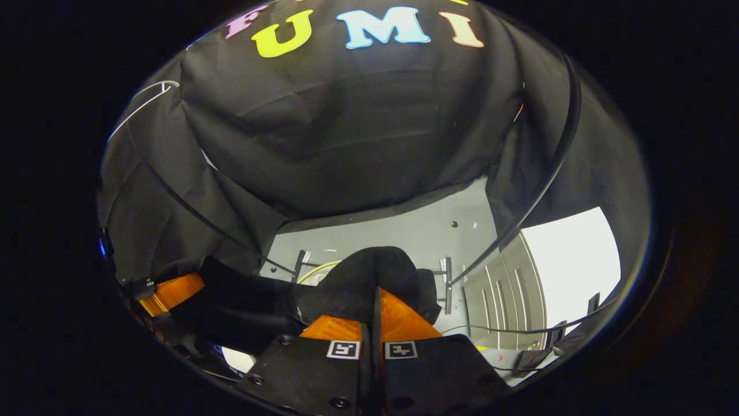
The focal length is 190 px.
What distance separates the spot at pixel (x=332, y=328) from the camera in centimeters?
8.1 cm
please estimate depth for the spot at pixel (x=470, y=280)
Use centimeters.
64.3 cm
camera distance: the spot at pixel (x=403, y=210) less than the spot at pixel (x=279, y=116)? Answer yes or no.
no
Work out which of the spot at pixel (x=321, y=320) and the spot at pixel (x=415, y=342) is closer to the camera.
the spot at pixel (x=415, y=342)
